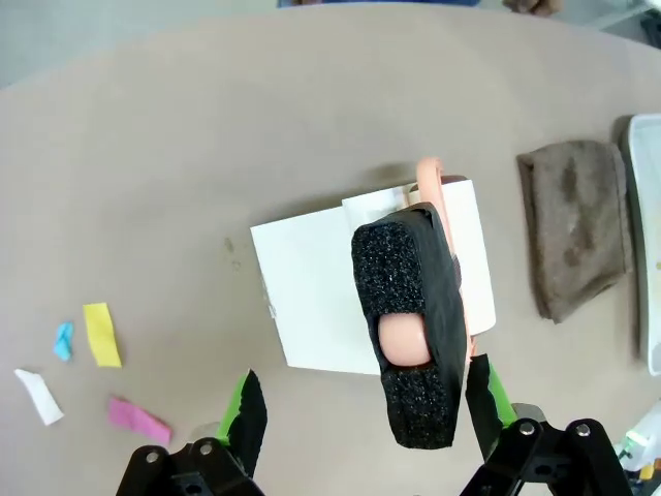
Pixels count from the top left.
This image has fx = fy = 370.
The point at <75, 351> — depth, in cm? 22.2 centimeters
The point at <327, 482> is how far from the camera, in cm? 27.7 centimeters
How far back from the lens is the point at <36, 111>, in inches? 8.0 inches
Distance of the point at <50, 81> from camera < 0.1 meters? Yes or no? no
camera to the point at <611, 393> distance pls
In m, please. 0.375 meters
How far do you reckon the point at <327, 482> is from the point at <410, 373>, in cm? 22.5 centimeters
